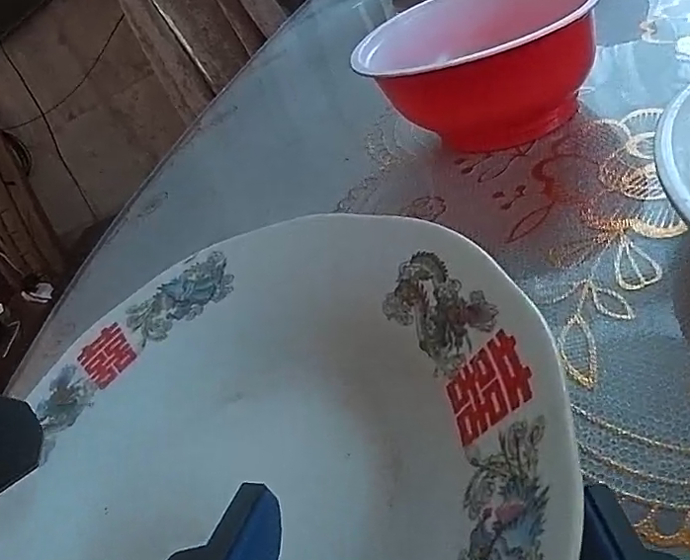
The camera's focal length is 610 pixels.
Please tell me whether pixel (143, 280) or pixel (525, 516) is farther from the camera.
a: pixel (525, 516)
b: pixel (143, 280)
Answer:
b
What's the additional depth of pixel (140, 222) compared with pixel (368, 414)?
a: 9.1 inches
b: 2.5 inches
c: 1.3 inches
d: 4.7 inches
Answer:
a
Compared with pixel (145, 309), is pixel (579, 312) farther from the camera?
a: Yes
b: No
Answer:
b
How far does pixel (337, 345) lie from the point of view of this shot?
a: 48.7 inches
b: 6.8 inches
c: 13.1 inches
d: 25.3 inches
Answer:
b
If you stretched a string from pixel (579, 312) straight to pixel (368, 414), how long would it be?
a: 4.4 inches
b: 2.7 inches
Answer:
b
